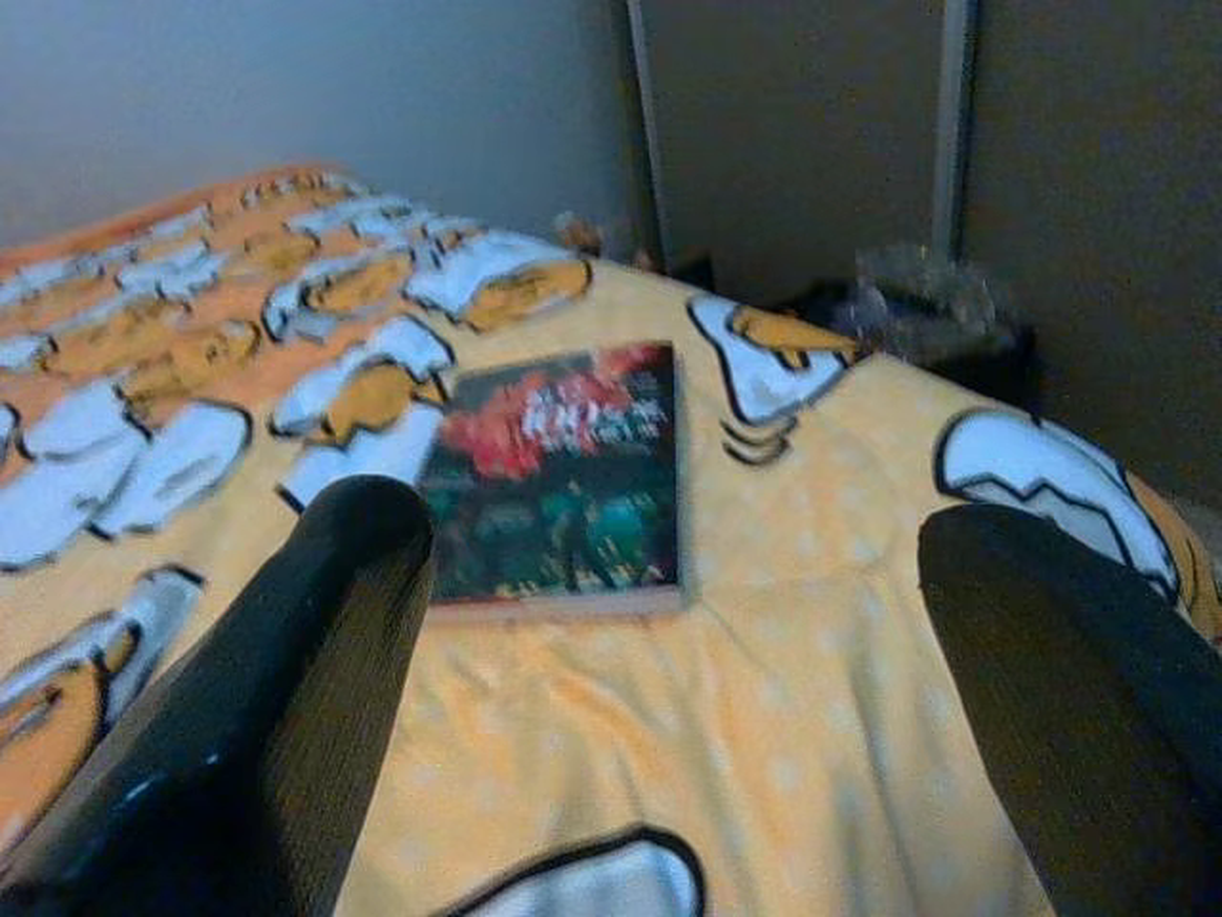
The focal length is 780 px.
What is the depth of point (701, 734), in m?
0.284
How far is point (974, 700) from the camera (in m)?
0.091
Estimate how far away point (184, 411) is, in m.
0.549
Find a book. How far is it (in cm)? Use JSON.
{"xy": [556, 474], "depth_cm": 39.4}
